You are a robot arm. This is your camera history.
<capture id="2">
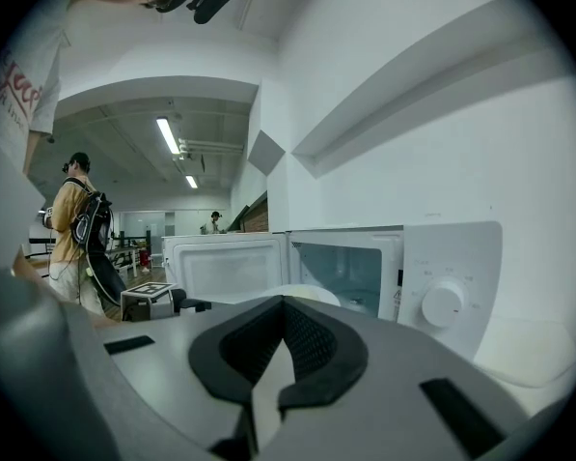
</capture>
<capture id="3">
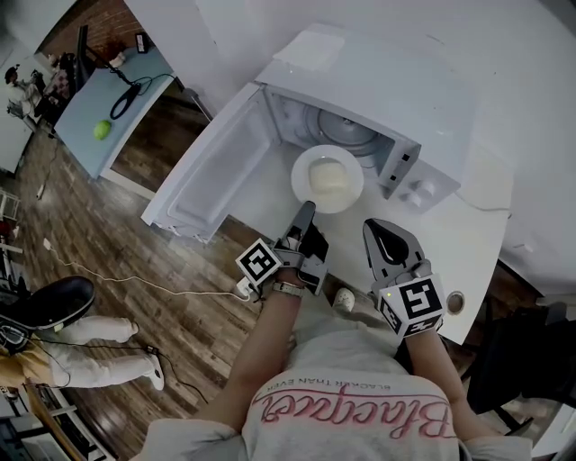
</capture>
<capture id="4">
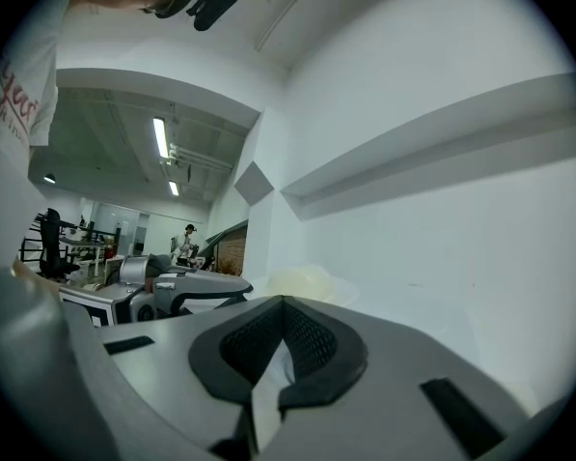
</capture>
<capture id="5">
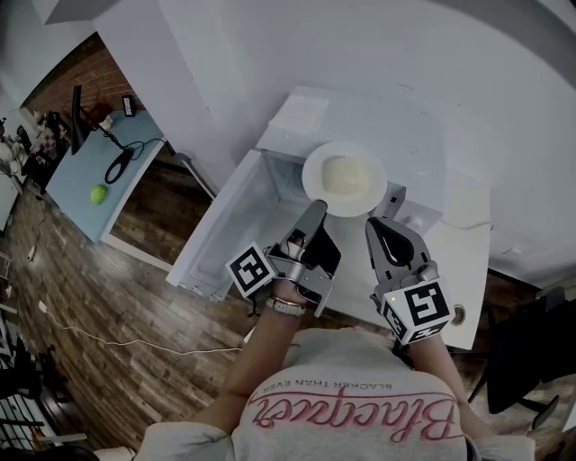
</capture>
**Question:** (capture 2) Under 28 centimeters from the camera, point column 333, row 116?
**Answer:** No

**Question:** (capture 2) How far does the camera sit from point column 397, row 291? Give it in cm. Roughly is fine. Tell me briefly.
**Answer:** 16 centimeters.

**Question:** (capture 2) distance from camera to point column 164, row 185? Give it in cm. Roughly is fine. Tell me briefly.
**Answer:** That's 463 centimeters.

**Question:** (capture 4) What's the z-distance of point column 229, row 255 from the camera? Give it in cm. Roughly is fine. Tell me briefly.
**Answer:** It's about 236 centimeters away.

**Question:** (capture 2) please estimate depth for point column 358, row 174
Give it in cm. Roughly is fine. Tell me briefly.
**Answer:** I'd estimate 59 centimeters.

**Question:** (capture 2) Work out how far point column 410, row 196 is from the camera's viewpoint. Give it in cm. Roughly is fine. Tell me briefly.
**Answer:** About 40 centimeters from the camera.

